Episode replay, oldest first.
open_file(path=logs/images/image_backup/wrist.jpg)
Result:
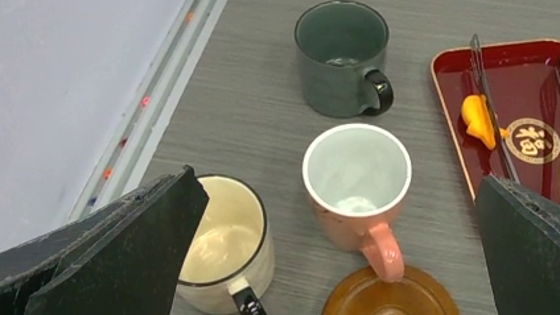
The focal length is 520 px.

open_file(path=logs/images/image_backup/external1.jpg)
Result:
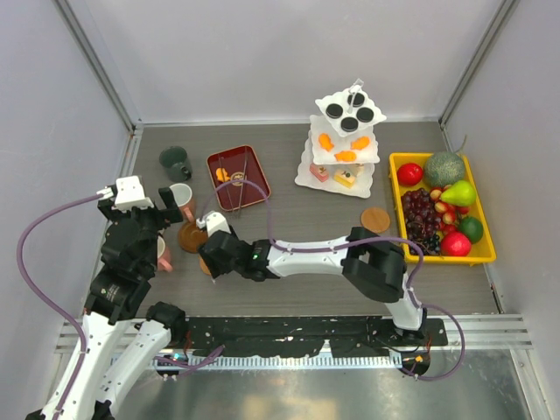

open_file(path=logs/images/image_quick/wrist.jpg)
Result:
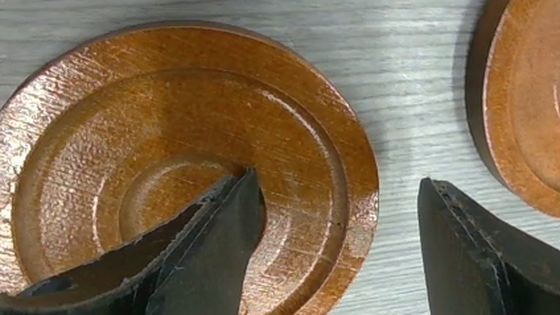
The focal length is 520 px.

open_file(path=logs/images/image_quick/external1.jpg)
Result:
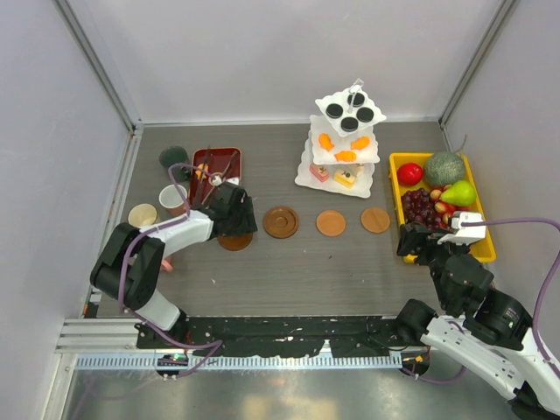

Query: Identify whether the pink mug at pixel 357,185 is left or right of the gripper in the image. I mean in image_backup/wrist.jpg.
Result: Right
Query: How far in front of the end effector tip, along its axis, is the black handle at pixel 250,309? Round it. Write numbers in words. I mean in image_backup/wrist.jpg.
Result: Five centimetres
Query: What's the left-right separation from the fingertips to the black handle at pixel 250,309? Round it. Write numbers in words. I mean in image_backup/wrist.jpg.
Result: Left by six centimetres
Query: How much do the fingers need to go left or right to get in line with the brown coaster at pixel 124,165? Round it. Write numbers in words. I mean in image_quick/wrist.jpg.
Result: Left by six centimetres
